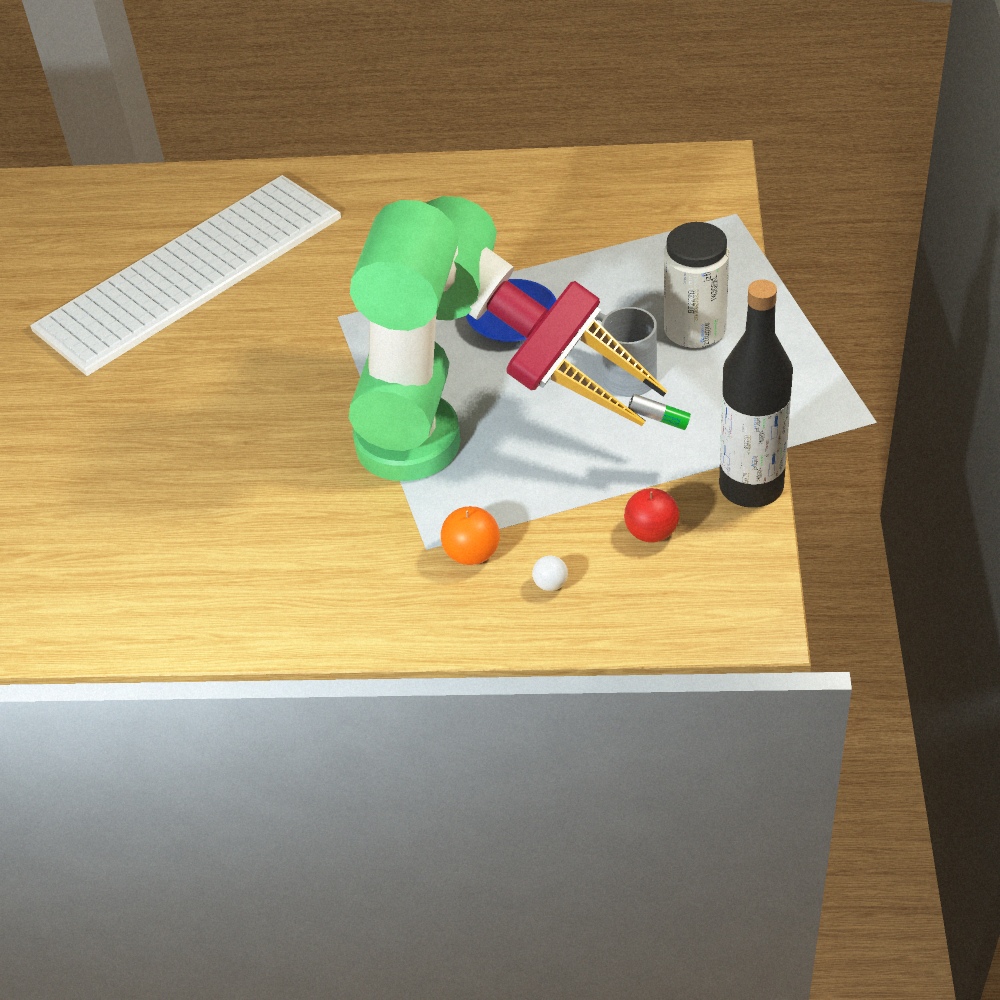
From the camera's viewpoint, the farther of the keyboard at (183, 274) and the ball at (550, 573) is the keyboard.
When the mug at (635, 342) and the spot at (774, 262) are compared by camera distance, the farther is the spot at (774, 262).
The bottle at (755, 407) has a depth from the camera of 6 feet.
